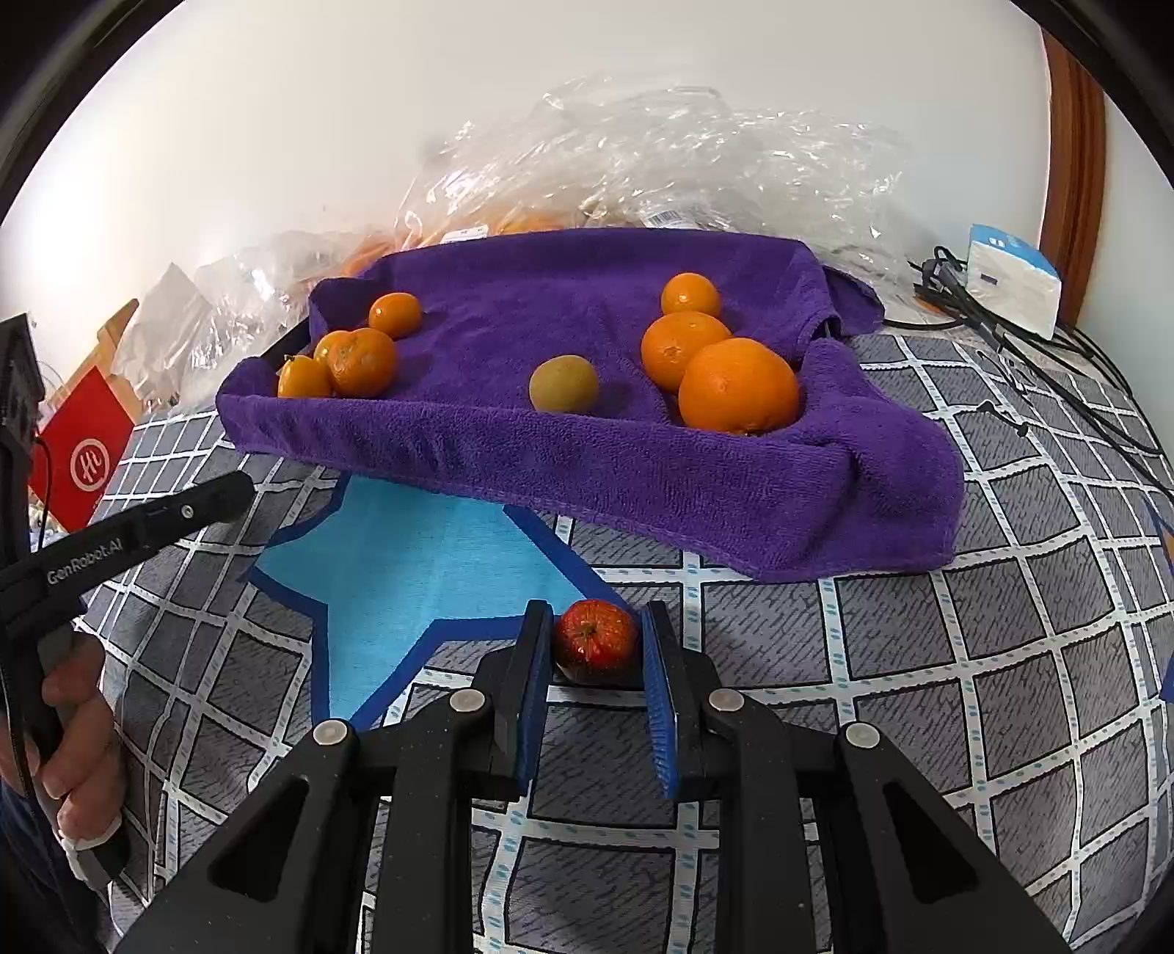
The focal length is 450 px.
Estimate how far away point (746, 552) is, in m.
0.13
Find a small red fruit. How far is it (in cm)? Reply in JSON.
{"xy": [595, 643], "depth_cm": 10.5}
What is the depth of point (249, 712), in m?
0.11
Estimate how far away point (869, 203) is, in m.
0.26
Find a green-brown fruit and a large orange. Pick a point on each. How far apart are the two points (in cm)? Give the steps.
Green-brown fruit: at (563, 384), depth ≈ 16.9 cm
Large orange: at (738, 386), depth ≈ 13.7 cm
Offset across the image ≈ 5.8 cm
Depth offset = 16.9 - 13.7 = 3.2 cm
Distance = √(offset across the image² + depth offset²) = √(5.8² + 3.2²) = 6.6 cm
